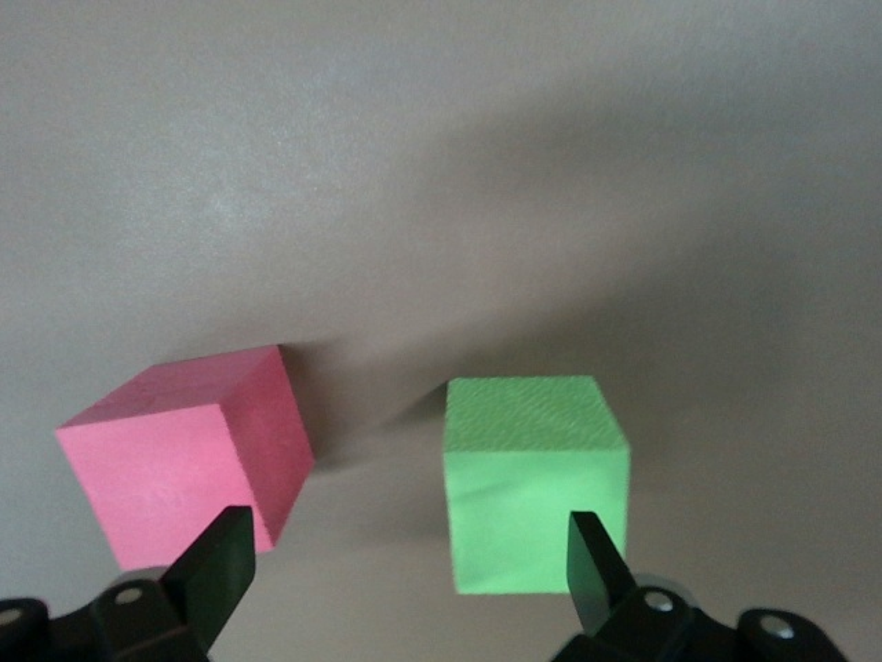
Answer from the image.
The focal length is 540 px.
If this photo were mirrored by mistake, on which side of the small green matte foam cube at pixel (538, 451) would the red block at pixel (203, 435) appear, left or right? right
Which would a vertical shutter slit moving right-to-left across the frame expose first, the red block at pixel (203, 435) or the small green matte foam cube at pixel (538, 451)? the small green matte foam cube
